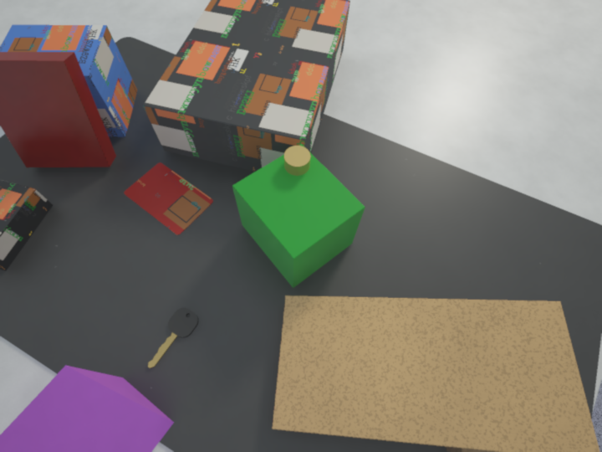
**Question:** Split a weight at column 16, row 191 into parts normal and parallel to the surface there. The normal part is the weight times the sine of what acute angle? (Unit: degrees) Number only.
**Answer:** 90

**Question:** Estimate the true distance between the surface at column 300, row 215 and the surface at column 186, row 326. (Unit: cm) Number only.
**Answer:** 14.6

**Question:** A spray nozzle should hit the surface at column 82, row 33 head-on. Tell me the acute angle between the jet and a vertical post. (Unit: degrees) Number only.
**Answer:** 0

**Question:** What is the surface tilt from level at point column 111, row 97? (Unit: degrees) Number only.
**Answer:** 90

